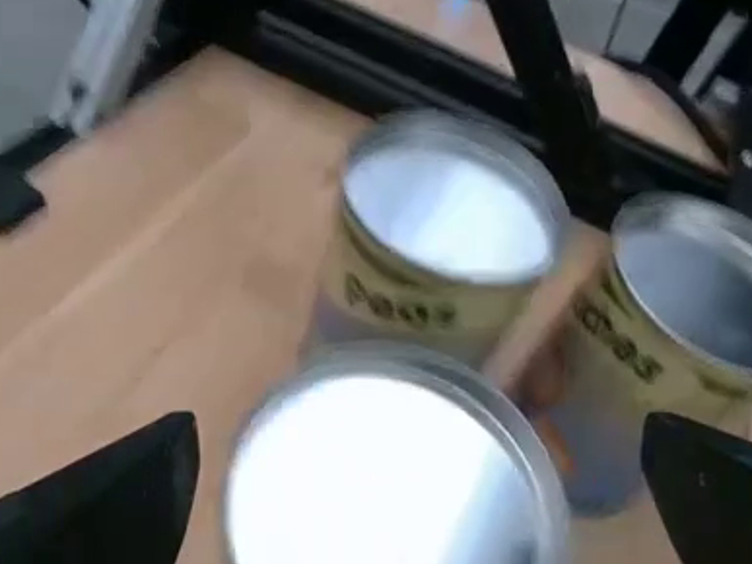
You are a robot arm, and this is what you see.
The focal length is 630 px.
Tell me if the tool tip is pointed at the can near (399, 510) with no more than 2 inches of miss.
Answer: Yes
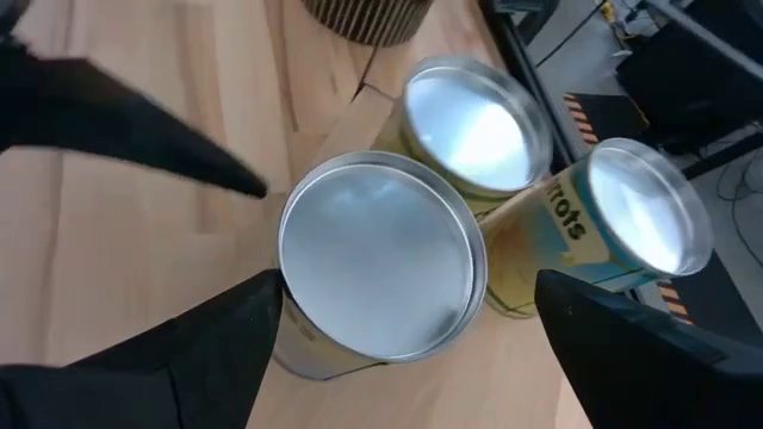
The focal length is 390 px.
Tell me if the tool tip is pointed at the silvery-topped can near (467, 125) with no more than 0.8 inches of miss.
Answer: No
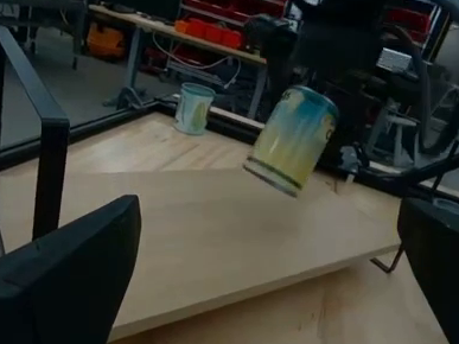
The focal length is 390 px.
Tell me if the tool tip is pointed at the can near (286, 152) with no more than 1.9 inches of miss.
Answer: No
